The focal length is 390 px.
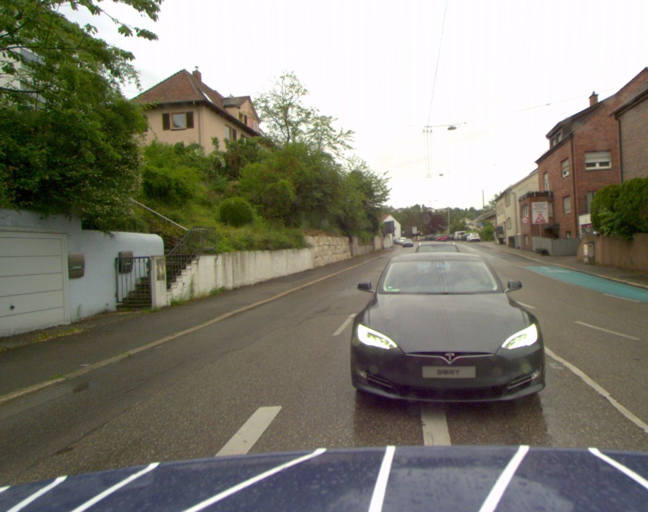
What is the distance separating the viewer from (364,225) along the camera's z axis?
41.9m

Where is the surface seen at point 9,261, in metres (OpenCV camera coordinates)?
(-6.18, 0.09, 9.25)

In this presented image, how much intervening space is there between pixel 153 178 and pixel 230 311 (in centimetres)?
710

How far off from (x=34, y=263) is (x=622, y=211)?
1929cm

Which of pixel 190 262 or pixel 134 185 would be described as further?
pixel 190 262

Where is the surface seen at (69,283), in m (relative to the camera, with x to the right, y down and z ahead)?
(-5.85, 0.63, 10.60)

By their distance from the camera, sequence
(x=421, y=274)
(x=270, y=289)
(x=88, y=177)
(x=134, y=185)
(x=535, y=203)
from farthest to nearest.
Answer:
(x=535, y=203), (x=270, y=289), (x=134, y=185), (x=88, y=177), (x=421, y=274)

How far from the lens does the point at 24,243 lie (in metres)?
9.56

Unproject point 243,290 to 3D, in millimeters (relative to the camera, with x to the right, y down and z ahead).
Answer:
(-2925, 1321, 16185)

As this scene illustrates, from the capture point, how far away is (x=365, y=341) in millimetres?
3843

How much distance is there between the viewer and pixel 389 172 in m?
51.1

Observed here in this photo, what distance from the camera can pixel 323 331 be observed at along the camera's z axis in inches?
323

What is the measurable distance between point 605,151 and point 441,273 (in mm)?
27832

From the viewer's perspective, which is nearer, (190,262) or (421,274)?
(421,274)

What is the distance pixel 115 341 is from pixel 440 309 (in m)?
7.03

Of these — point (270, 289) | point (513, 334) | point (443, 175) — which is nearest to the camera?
point (513, 334)

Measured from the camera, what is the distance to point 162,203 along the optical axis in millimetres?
16758

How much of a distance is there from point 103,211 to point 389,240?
61.2 metres

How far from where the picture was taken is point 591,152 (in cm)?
2494

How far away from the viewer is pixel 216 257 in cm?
1467

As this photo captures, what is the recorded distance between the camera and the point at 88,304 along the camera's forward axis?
11160 mm

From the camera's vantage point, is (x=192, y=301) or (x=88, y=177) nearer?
(x=88, y=177)

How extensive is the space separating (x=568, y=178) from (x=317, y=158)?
19102 mm
